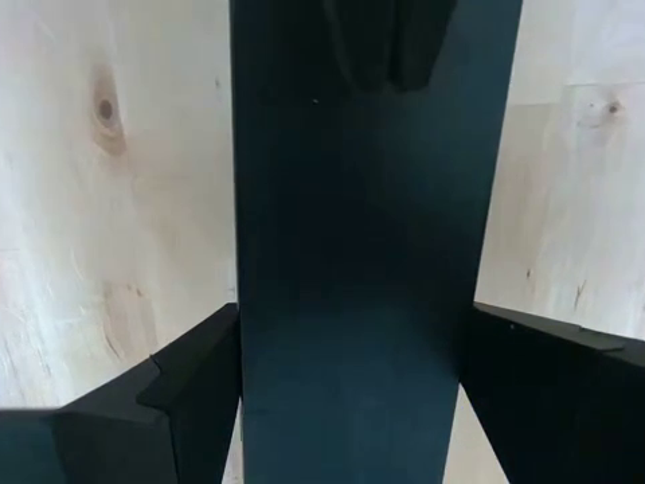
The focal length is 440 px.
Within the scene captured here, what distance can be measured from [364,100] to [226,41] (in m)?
0.071

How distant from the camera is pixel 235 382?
8.7 cm

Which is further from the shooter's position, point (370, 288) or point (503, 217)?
point (503, 217)

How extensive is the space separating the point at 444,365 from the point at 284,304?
3.7cm

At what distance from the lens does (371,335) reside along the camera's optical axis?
0.090m

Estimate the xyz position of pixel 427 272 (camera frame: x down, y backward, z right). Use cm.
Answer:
(0.6, -8.7, 2.1)

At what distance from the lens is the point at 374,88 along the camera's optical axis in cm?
7.5

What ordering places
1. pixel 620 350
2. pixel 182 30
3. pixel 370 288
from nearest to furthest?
pixel 620 350
pixel 370 288
pixel 182 30

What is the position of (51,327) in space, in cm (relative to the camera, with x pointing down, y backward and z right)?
(3.2, -15.6, -10.1)

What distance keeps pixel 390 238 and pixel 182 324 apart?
0.331 feet

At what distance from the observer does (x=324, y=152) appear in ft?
0.255

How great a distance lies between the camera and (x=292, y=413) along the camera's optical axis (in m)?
0.095

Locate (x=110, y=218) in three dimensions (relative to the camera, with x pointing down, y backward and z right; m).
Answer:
(-0.008, -0.143, -0.071)

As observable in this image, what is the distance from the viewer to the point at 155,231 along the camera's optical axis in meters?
0.145

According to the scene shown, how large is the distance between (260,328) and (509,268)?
0.319 feet

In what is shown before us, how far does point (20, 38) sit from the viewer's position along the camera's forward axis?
0.125m

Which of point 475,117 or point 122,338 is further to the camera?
point 122,338

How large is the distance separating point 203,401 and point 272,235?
3.1cm

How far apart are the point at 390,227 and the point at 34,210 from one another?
125 millimetres

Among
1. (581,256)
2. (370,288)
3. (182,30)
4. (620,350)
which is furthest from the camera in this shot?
(581,256)

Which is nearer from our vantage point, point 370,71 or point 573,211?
point 370,71

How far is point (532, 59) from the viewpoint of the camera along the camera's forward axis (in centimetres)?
12.8

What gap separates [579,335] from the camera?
71 mm
